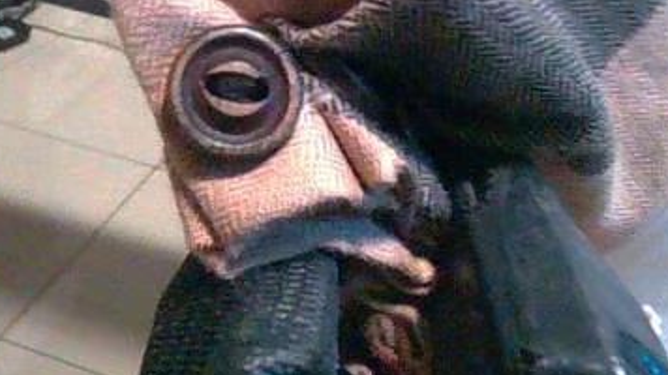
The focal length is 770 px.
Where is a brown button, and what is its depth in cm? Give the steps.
Pixel: (235, 81)
Opposite edges: (169, 88), (300, 96)
Size in pixels = √((300 − 169)² + (96 − 88)²) = 131 px
Physical size ≈ 1.2 cm
Depth = focal length × physical size / size in pixels = 770 × 1.2 / 131 = 7.1 cm
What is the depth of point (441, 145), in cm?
8.1
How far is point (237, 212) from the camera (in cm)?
6.5
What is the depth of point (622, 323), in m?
0.06
